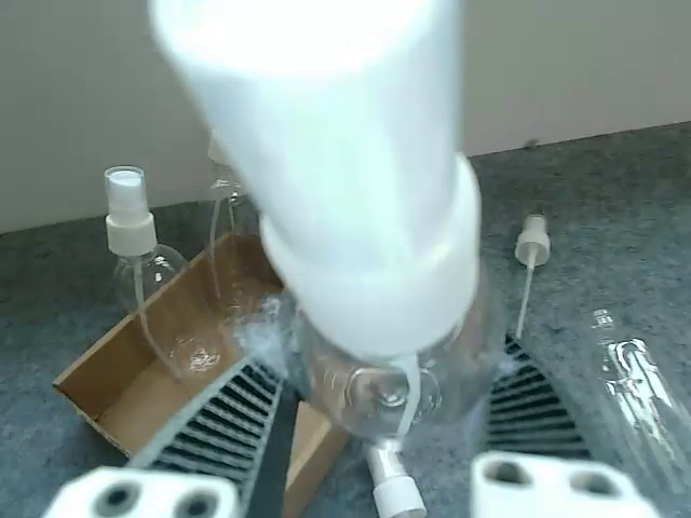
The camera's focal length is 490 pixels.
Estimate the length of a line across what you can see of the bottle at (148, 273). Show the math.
Real span ≈ 3.9 cm
Opposite edges: (116, 290), (182, 257)
Span in the image = √((182 - 116)² + (290 - 257)²) = 74 px
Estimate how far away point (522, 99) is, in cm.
43.8
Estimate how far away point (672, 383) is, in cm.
27.8
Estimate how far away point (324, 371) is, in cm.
10.3
